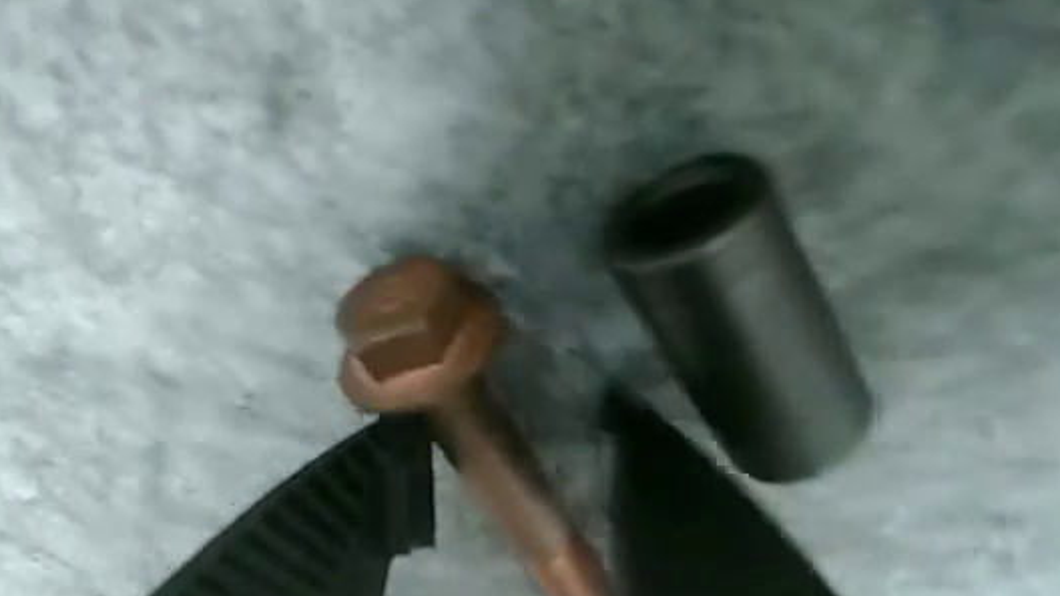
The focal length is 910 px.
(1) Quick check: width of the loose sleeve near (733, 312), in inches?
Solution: It measures about 0.7 in.
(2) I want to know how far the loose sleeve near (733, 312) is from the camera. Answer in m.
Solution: 0.090 m, roughly.
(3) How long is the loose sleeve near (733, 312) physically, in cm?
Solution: It's 3.7 cm long.
